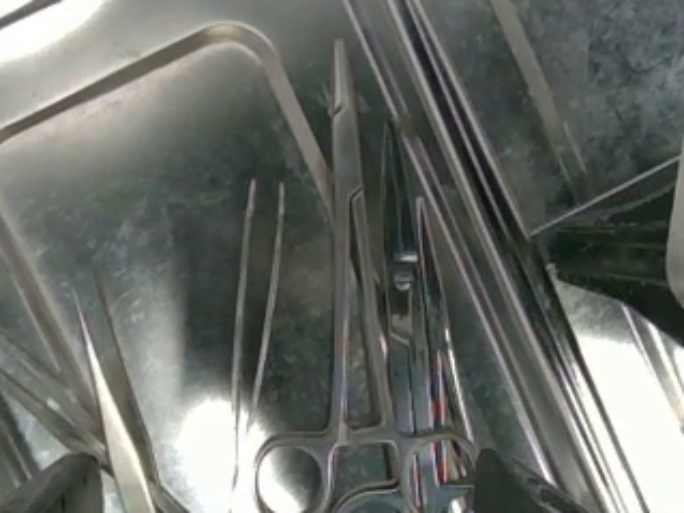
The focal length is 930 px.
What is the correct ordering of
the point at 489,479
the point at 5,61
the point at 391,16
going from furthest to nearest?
the point at 5,61 → the point at 391,16 → the point at 489,479

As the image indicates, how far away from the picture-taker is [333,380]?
0.891ft

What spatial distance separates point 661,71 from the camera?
277mm

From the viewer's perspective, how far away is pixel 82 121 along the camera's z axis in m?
0.270

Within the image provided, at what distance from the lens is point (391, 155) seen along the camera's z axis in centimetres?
27.2

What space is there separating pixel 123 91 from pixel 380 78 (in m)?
0.074

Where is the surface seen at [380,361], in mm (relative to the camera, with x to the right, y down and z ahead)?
(11, 31, 272)

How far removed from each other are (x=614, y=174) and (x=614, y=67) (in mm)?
30

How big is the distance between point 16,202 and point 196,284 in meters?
0.058

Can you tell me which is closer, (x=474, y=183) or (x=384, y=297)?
(x=474, y=183)

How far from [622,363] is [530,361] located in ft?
0.183

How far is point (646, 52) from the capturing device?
0.909 ft

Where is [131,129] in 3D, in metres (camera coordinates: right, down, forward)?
(-0.061, -0.036, 0.271)

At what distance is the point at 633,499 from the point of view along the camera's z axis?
23.8 cm

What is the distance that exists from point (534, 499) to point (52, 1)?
210 millimetres

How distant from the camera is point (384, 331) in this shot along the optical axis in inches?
10.73

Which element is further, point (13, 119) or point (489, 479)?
point (13, 119)

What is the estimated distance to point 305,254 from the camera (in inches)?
10.79

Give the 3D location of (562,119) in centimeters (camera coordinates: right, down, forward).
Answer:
(6.3, -3.9, 27.7)

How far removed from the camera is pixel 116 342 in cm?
27.2

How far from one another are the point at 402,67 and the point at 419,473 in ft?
0.382

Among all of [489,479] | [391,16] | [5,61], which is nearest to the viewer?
[489,479]
